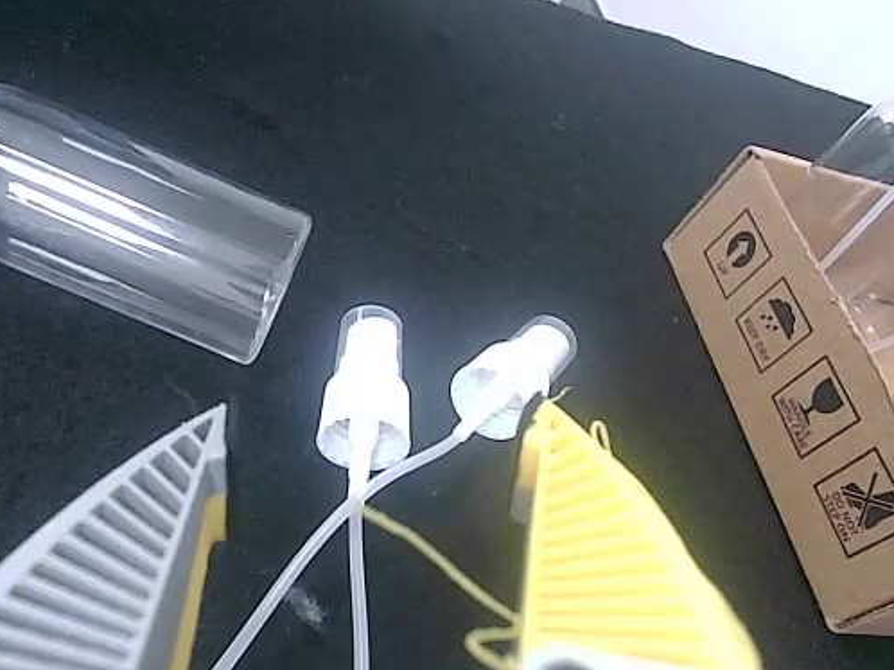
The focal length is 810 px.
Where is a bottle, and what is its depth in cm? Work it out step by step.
Position in the image: (20, 180)
Edge pixels: (34, 275), (99, 124)
Size in pixels = √((99 - 34)² + (275 - 124)²) = 164 px
Physical size ≈ 4.5 cm
Depth = focal length × physical size / size in pixels = 810 × 4.5 / 164 = 22.2 cm
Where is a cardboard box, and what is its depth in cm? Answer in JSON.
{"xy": [830, 414], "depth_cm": 24.1}
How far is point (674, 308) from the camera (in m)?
0.31
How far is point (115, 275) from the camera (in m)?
0.21
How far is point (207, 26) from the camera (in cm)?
32.7
